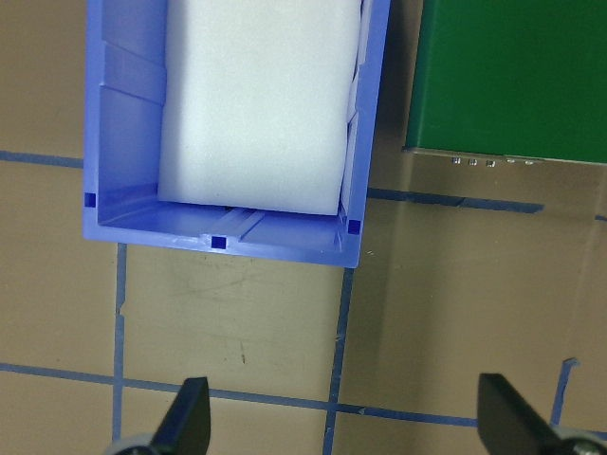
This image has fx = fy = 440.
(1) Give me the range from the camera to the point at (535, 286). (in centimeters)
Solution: Estimated at 45.3 centimeters.
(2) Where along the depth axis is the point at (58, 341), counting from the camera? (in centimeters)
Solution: Around 49.9 centimeters.
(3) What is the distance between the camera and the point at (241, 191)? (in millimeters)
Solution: Close to 418 millimeters.
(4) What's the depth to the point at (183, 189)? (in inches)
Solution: Estimated at 16.5 inches.
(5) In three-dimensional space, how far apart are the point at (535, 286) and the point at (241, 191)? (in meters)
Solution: It's about 0.315 meters.
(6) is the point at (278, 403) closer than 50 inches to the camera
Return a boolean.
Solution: true
